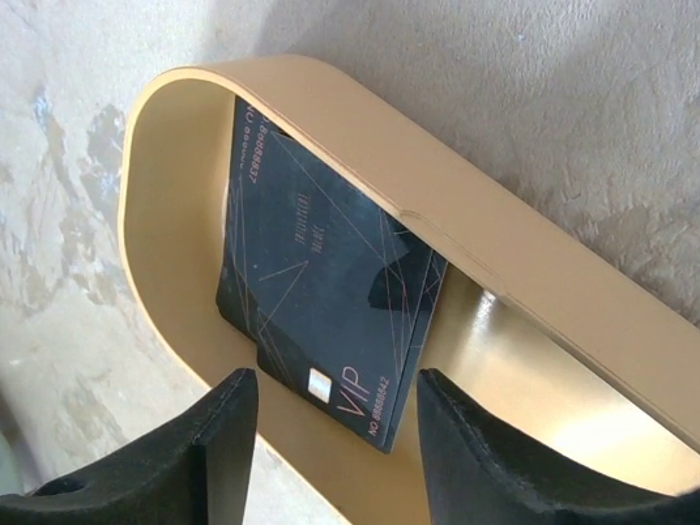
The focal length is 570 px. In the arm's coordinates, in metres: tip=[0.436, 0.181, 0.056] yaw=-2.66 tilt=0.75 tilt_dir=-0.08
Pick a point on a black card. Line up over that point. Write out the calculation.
Black card: pixel (329, 273)
Where the gripper would land: (384, 345)
Error right in the picture ≈ -0.019 m
Error up in the picture ≈ 0.018 m
Picture right, in the arm's axes = (cos(yaw), sin(yaw)) = (cos(-2.66), sin(-2.66)) = (-0.886, -0.463)
Picture up, in the arm's axes = (-sin(yaw), cos(yaw)) = (0.463, -0.886)
Move = error right · picture right + error up · picture up = -0.019 · (-0.886, -0.463) + 0.018 · (0.463, -0.886) = (0.025, -0.007) m
Target = tip + move = (0.436, 0.181) + (0.025, -0.007) = (0.461, 0.174) m
Distance to move = √(0.025² + (-0.007)²) = 0.026 m
Lined up already (within 0.02 m)? 0.026 ≥ 0.02, so no
